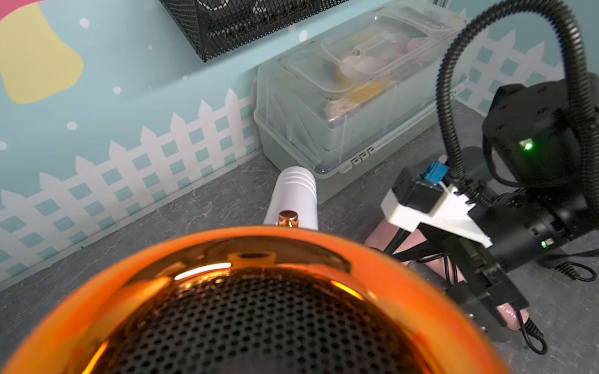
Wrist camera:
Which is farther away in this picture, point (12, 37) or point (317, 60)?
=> point (317, 60)
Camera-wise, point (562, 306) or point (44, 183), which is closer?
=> point (44, 183)
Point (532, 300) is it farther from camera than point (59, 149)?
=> yes
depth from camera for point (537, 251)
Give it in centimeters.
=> roughly 28.9 centimetres
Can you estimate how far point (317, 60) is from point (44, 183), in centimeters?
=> roughly 51.0 centimetres
